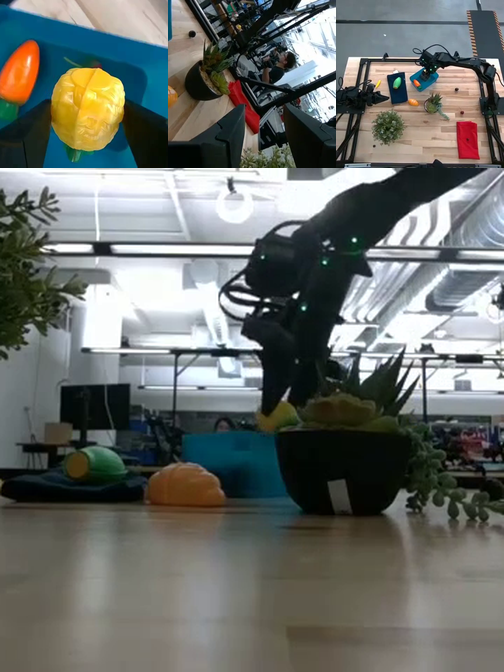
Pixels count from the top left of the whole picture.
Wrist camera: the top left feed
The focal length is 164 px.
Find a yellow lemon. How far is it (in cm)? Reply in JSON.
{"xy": [88, 107], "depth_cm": 8.7}
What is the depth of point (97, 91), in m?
0.088
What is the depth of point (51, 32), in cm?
17.2
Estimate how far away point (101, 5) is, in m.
0.201
